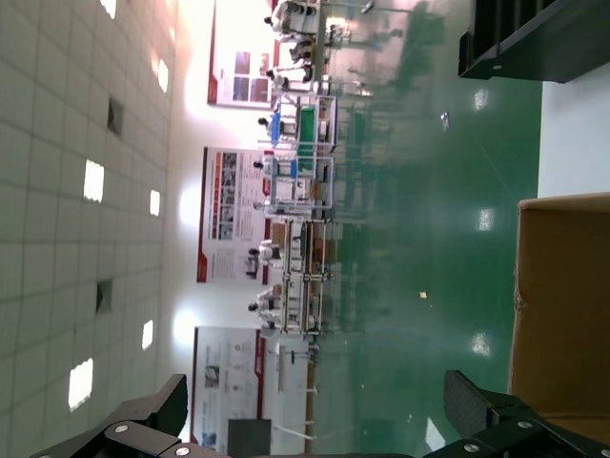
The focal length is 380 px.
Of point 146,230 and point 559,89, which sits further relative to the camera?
point 146,230

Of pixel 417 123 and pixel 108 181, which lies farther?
pixel 108 181

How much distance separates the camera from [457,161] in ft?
8.203

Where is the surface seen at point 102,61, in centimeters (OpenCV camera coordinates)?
(-255.3, -211.5, 472.5)

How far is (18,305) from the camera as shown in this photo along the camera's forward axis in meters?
3.631

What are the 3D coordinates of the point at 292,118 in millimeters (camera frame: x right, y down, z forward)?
(-184, -1925, 6643)

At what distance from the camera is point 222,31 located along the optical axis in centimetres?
703.4

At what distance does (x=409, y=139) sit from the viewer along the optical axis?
3.335 metres

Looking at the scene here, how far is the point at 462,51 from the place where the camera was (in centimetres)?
53.3

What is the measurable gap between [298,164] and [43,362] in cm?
453.1

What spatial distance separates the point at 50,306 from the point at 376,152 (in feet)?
13.196

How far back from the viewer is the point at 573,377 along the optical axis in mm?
408

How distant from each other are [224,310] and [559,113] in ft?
22.790

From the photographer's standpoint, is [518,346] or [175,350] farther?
[175,350]

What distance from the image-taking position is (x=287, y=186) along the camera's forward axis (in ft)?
22.665

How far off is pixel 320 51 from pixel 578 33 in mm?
4560

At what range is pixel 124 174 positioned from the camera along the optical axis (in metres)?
5.539
